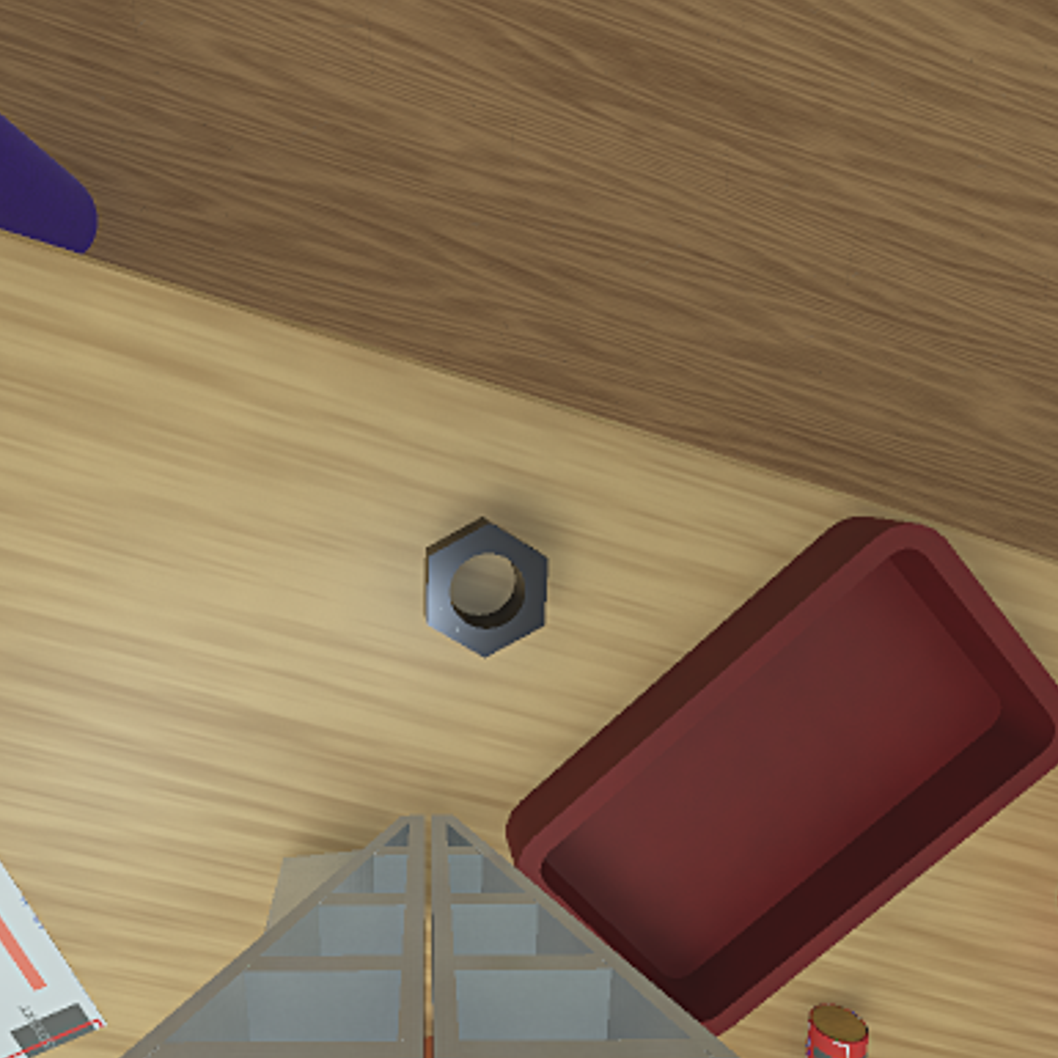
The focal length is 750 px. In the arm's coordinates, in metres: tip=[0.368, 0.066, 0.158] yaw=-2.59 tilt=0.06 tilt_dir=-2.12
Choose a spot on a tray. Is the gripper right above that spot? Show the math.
Tray: at (795, 768)
Spot straight below the gripper: (406, 639)
Error right in the image ~ 0.145 m
Error up in the image ~ -0.052 m
Image right, in the arm's axes = (cos(yaw), sin(yaw)) = (cos(-2.59), sin(-2.59)) = (-0.852, -0.524)
Image up, in the arm's axes = (-sin(yaw), cos(yaw)) = (0.524, -0.852)
Move = error right * image right + error up * image up = 0.145 * (-0.852, -0.524) + (-0.052) * (0.524, -0.852) = (-0.151, -0.032) m
New position = tip + move = (0.368, 0.066) + (-0.151, -0.032) = (0.217, 0.034) m
Distance to move = sqrt((-0.151)**2 + (-0.032)**2) = 0.154 m
Lined up (within 0.02 m)? 0.154 >= 0.02, so no
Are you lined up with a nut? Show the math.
Nut: at (496, 622)
Spot straight below the gripper: (406, 639)
Error right in the image ~ 0.030 m
Error up in the image ~ 0.009 m
Image right, in the arm's axes = (cos(yaw), sin(yaw)) = (cos(-2.59), sin(-2.59)) = (-0.852, -0.524)
Image up, in the arm's axes = (-sin(yaw), cos(yaw)) = (0.524, -0.852)
Move = error right * image right + error up * image up = 0.030 * (-0.852, -0.524) + 0.009 * (0.524, -0.852) = (-0.021, -0.023) m
New position = tip + move = (0.368, 0.066) + (-0.021, -0.023) = (0.347, 0.043) m
Distance to move = sqrt((-0.021)**2 + (-0.023)**2) = 0.031 m
Lined up (within 0.02 m)? 0.031 >= 0.02, so no
